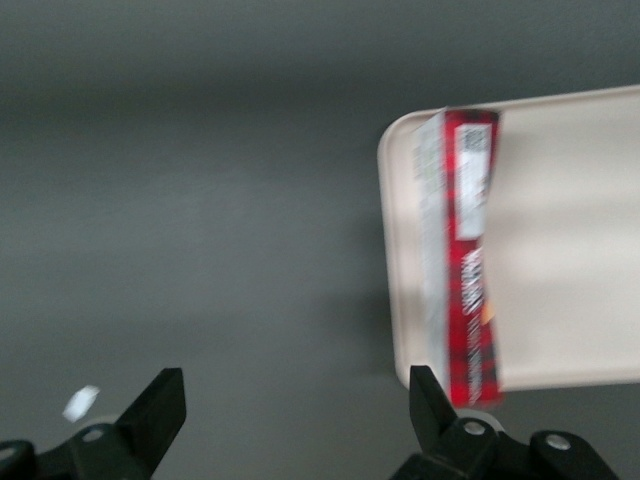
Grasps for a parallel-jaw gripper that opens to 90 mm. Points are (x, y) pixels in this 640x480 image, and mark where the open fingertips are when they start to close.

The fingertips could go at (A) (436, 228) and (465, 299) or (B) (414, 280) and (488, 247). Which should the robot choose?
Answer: B

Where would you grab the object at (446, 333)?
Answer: [[421, 259], [486, 256]]

